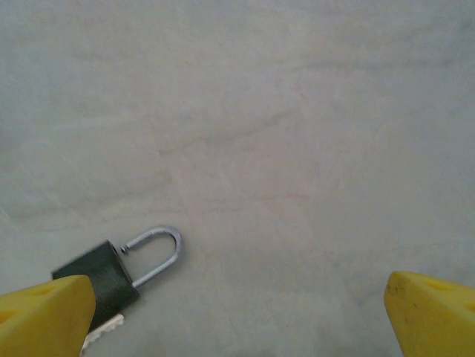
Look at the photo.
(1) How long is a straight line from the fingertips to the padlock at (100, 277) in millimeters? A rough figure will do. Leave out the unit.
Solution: 73
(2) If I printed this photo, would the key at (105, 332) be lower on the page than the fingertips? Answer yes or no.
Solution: yes
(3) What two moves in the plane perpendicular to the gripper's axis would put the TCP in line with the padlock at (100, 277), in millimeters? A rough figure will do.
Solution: left by 62, down by 25
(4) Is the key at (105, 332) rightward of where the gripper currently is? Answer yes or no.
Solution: no
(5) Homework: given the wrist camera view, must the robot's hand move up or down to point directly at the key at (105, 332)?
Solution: down
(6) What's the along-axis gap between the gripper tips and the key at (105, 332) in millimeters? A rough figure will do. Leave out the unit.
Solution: 18
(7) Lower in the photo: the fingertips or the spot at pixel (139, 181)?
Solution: the fingertips
